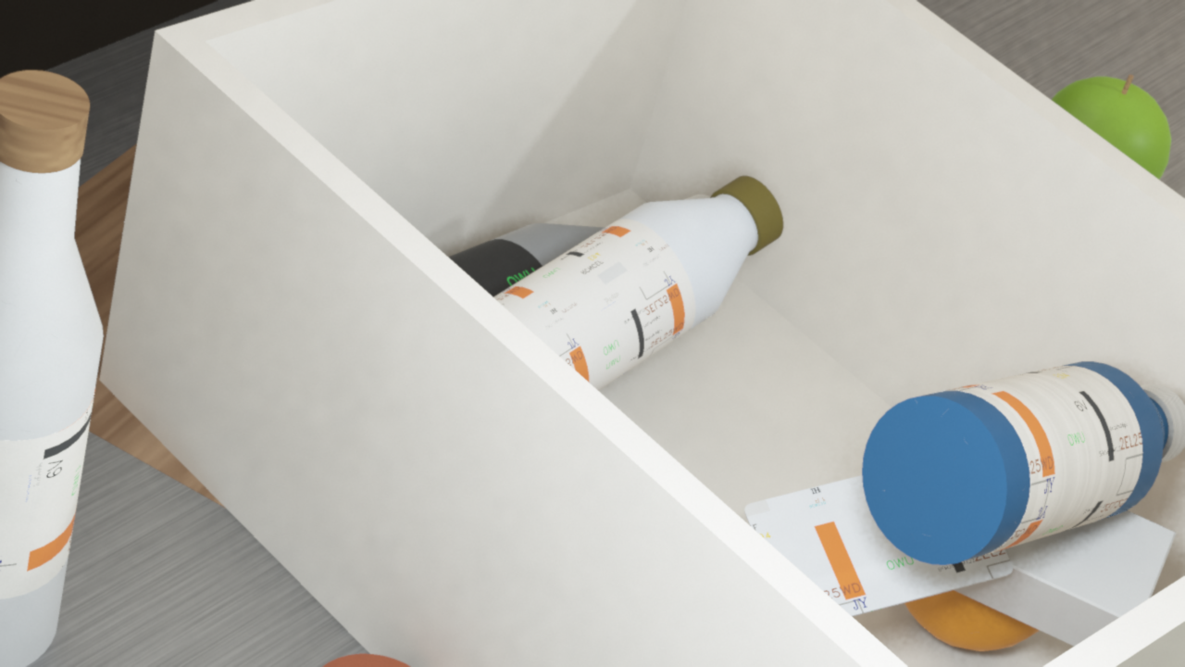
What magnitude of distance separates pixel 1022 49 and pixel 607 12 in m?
0.357

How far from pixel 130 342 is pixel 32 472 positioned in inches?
6.57

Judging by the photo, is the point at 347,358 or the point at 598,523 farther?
the point at 347,358

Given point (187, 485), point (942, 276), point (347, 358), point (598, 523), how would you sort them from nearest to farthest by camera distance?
point (598, 523), point (347, 358), point (187, 485), point (942, 276)

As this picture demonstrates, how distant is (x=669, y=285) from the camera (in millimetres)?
1089

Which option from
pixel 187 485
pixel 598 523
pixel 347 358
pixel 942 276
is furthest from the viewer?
pixel 942 276

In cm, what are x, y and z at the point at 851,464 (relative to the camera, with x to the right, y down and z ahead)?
(10.8, 5.5, 117.6)

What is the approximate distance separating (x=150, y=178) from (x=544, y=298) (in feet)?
0.507

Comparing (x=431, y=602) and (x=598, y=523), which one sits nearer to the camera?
(x=598, y=523)

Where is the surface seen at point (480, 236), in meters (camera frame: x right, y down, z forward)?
(-0.049, -0.042, 1.223)

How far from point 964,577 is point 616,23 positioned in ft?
1.019

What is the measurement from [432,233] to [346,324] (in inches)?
8.60

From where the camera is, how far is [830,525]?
102.1cm

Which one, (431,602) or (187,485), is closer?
(431,602)

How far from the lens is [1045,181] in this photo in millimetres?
1110

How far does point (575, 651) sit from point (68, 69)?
0.453m

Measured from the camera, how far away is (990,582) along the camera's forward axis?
3.387 ft

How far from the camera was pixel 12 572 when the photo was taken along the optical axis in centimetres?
95.4

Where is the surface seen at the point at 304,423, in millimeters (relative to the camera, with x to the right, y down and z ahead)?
(-105, 33, 1019)

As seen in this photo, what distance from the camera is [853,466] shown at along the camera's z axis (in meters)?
1.176

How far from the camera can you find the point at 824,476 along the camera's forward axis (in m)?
1.167

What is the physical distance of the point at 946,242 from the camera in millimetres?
1158

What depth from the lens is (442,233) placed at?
3.938 ft
